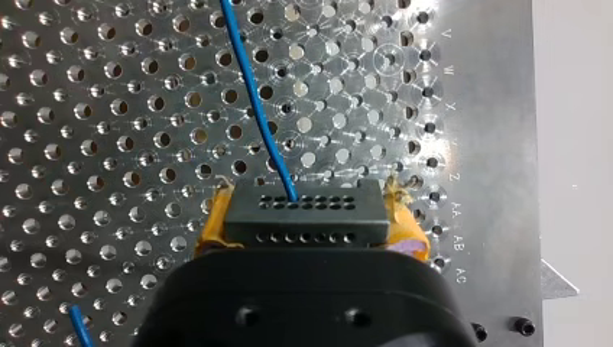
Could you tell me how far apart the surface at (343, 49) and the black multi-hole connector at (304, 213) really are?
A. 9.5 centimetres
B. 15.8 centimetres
B
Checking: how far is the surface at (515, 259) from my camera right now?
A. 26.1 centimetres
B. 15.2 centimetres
A
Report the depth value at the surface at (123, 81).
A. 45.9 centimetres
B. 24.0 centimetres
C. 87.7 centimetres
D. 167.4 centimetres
B
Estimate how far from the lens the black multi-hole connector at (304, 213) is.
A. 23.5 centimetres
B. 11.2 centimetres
B
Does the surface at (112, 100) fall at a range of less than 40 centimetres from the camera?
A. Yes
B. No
A
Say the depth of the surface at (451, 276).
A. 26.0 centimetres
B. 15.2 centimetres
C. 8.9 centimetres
A
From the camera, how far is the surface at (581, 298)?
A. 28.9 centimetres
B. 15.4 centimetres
A
